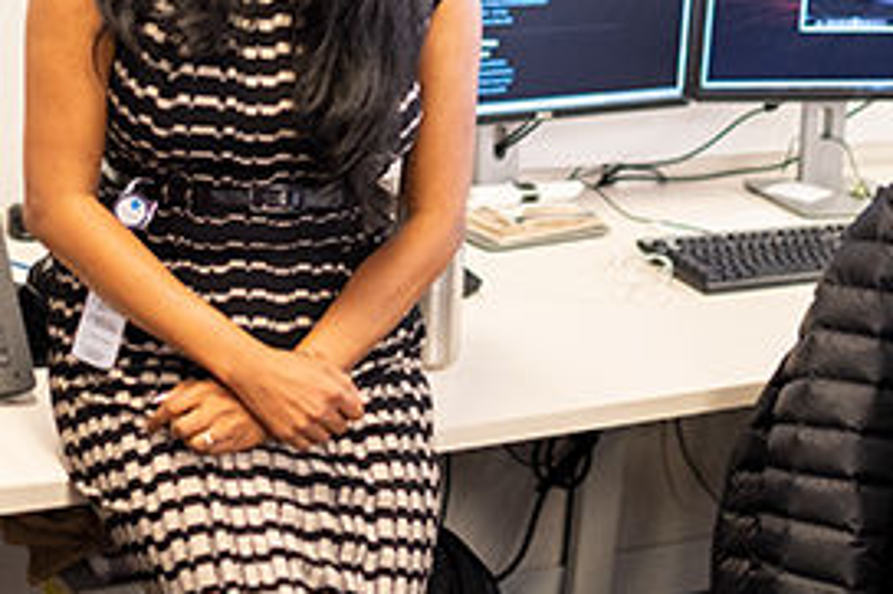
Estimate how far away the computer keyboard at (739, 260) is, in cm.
224.8
